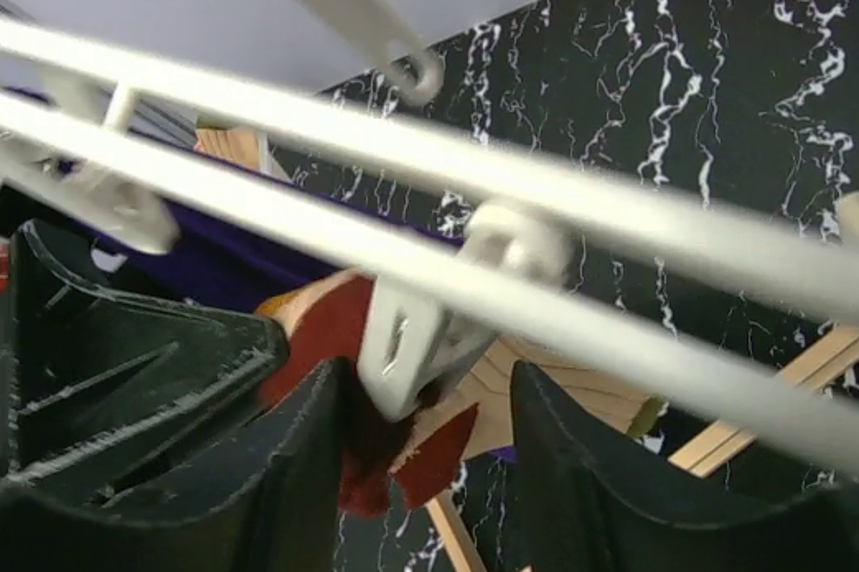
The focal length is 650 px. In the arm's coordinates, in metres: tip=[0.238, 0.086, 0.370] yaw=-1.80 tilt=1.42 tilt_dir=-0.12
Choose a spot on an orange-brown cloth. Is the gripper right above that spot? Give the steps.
Orange-brown cloth: at (328, 328)
Going straight down, the gripper lands at: (764, 545)
Gap right in the image ≈ -0.030 m
Gap up in the image ≈ 0.019 m
Image right, in the arm's axes = (cos(yaw), sin(yaw)) = (cos(-1.80), sin(-1.80)) = (-0.227, -0.974)
Image up, in the arm's axes = (-sin(yaw), cos(yaw)) = (0.974, -0.227)
Move = gap right × image right + gap up × image up = -0.030 × (-0.227, -0.974) + 0.019 × (0.974, -0.227) = (0.025, 0.025) m
New position = tip + move = (0.238, 0.086) + (0.025, 0.025) = (0.263, 0.111) m
Distance to move = √(0.025² + 0.025²) = 0.035 m
Lined up (within 0.02 m)? 0.035 ≥ 0.02, so no
